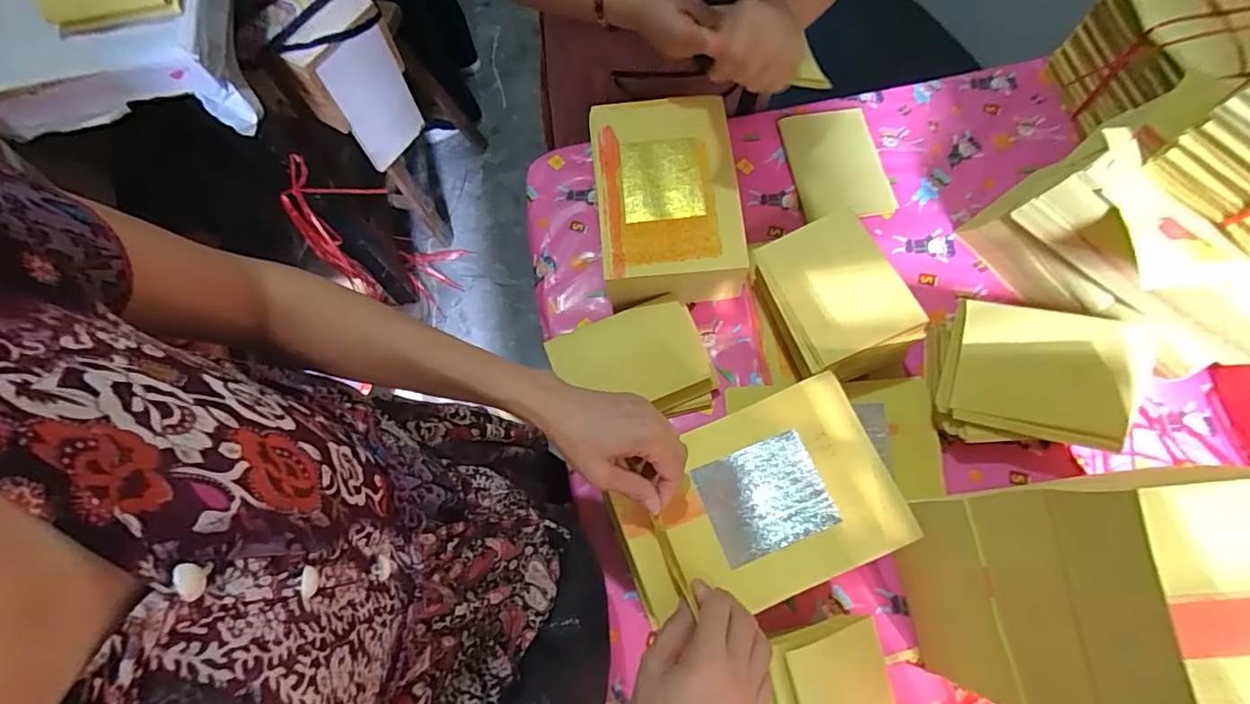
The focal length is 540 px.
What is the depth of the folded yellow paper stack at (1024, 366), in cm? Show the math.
Opposite edges: (926, 350), (1146, 377)
True size ≈ 23.3 cm
Size in the image = sqrt((1146 - 926)^2 + (377 - 350)^2) = 222 px
Depth = focal length * true size / size in the image = 540 * 23.3 / 222 = 56.7 cm
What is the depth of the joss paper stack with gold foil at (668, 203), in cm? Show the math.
Opposite edges: (662, 98), (682, 302)
True size ≈ 25.0 cm
Size in the image = sqrt((682 - 662)^2 + (302 - 98)^2) = 205 px
Depth = focal length * true size / size in the image = 540 * 25.0 / 205 = 65.9 cm
